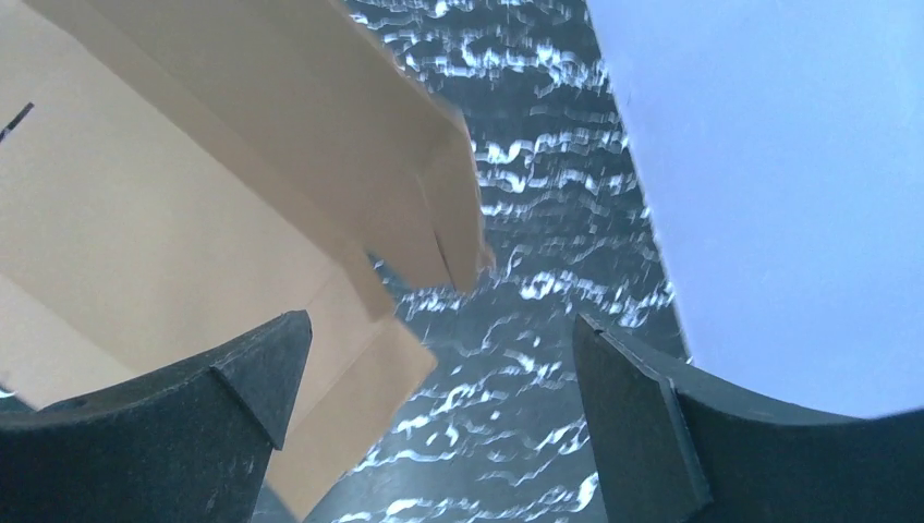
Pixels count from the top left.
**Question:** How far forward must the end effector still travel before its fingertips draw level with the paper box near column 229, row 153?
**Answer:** 25.6 cm more.

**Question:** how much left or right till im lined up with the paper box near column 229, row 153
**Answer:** Should be 19.0 cm to the left.

